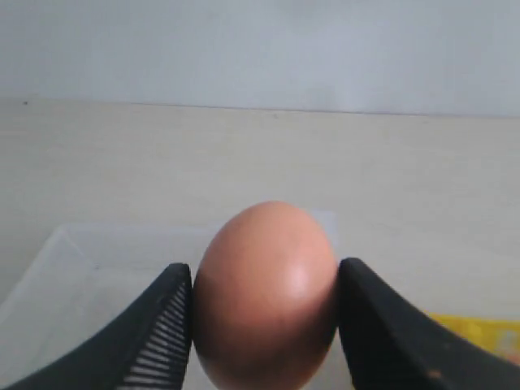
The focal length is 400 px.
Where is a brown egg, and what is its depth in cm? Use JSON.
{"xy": [264, 288], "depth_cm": 9.5}
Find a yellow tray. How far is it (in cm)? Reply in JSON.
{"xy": [496, 336], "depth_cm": 23.9}
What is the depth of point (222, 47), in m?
0.443
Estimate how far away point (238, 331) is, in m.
0.095
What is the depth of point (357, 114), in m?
0.447
